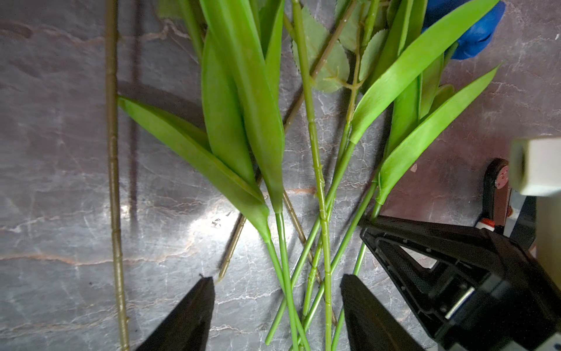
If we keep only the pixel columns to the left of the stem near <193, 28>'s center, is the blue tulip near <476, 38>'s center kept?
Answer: No.
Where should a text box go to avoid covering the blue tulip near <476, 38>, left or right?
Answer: Left.
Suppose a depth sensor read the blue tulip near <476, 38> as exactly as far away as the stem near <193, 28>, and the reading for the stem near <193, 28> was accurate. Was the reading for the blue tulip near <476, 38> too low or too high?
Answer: Too low.
